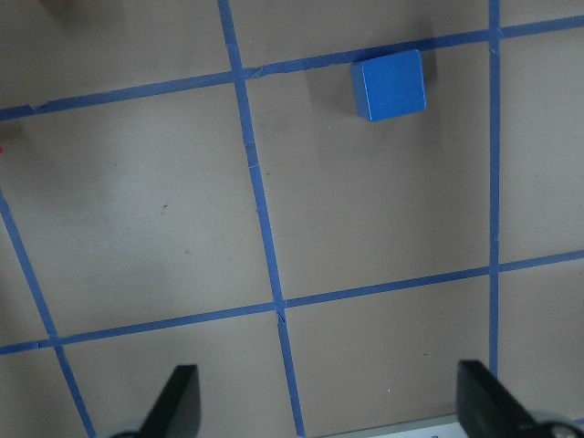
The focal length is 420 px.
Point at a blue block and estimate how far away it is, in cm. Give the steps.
Location: (388, 82)
Edges: (383, 57), (396, 116)
Size in the image = sqrt((396 - 383)**2 + (116 - 57)**2) = 60 px
True size ~ 4.8 cm
Distance from the camera = focal length * true size / size in the image = 420 * 4.8 / 60 = 33.6 cm
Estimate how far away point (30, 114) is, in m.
0.386
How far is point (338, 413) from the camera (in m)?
0.515
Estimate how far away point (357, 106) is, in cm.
39.7
